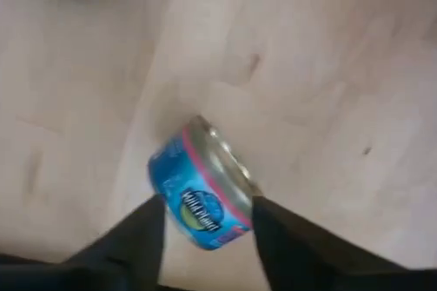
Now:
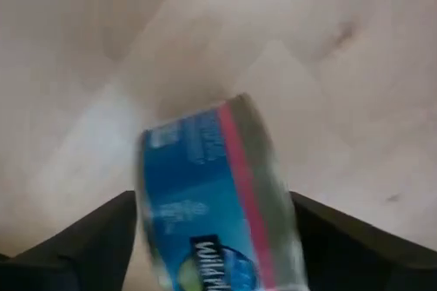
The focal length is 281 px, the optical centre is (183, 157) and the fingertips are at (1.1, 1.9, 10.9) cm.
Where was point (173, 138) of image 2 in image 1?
[162, 150]
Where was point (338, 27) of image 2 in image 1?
[248, 57]
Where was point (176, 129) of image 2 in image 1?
[164, 145]
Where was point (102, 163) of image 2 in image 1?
[137, 187]
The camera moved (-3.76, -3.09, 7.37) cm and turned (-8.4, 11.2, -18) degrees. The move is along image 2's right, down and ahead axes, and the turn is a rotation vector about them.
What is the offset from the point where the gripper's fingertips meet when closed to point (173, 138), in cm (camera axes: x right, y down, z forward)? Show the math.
Match in image 1: (162, 150)
Lens distortion: small
With the camera's turn undone = (162, 150) rotated by (8.4, -11.2, 18) degrees = (115, 93)
Parallax in x = 115 - 173 = -58 px
Pixels from centre = 115 - 183 = -68 px
Depth = (focal length * move right - pixels from centre * move ahead) / parallax = (281 * (-3.76) - (-68) * 7.37) / (-58) = (-1056.56 - (-501.16)) / (-58) = -555.4 / (-58) = 9.6 cm
Right of the camera = (x - centre x) * depth / focal length = (173 - 183) * 9.6 / 281 = -0.3 cm
Down from the camera = (y - centre y) * depth / focal length = (138 - 157) * 9.6 / 281 = -0.6 cm
From the fingertips = (right, down, depth) - fingertips = (-0.3, -0.6, 9.6) - (1.1, 1.9, 10.9) = (-1.4, -2.5, -1.3) cm
Would closing now pinch that exact spot? no
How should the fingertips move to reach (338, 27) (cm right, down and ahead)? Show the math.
Match in image 1: (248, 57)
Lens distortion: small
With the camera's turn undone = (248, 57) rotated by (8.4, -11.2, 18) degrees = (229, 31)
Parallax in x = 229 - 338 = -109 px
Pixels from centre = 229 - 183 = 46 px
Depth = (focal length * move right - pixels from centre * move ahead) / parallax = (281 * (-3.76) - 46 * 7.37) / (-109) = (-1056.56 - 339.02) / (-109) = -1395.58 / (-109) = 12.8 cm
Right of the camera = (x - centre x) * depth / focal length = (338 - 183) * 12.8 / 281 = 7.1 cm
Down from the camera = (y - centre y) * depth / focal length = (27 - 157) * 12.8 / 281 = -5.9 cm
From the fingertips = (right, down, depth) - fingertips = (7.1, -5.9, 12.8) - (1.1, 1.9, 10.9) = (6.0, -7.8, 1.9) cm
Would closing now pinch that exact spot? no
